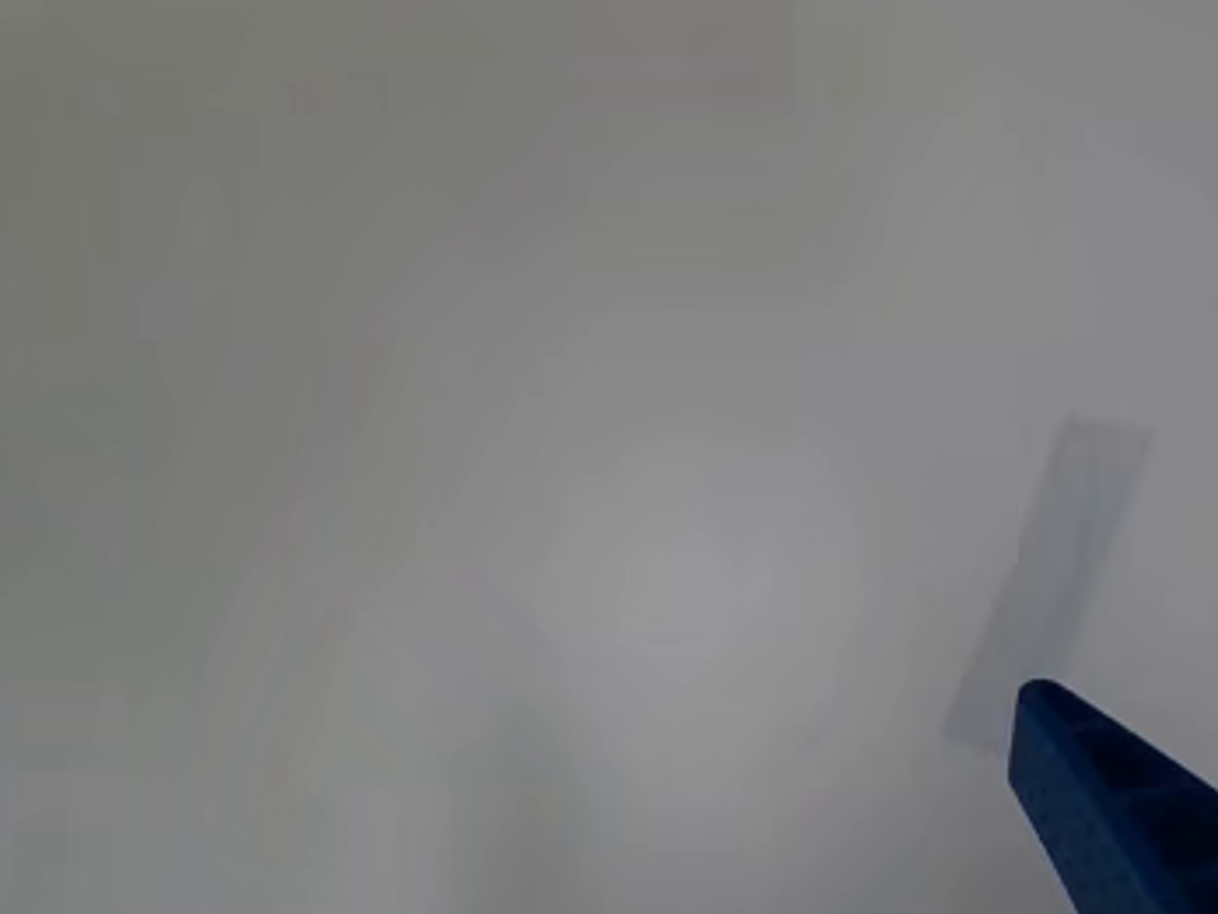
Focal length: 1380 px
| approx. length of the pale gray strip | 3.3 inches |
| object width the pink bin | not in view |
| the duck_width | no duck in view |
